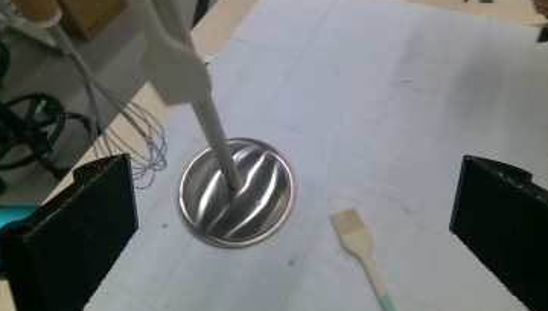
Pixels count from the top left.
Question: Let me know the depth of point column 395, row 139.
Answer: I'd estimate 43.5 cm.

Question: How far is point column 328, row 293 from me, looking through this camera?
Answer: Maybe 34.5 cm.

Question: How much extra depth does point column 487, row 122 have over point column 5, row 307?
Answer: 8.8 cm farther.

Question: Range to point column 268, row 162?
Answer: 42.0 cm from the camera.

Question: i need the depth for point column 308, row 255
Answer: Its depth is about 36.6 cm.

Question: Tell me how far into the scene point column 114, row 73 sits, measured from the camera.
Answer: Point column 114, row 73 sits about 139.1 cm away.

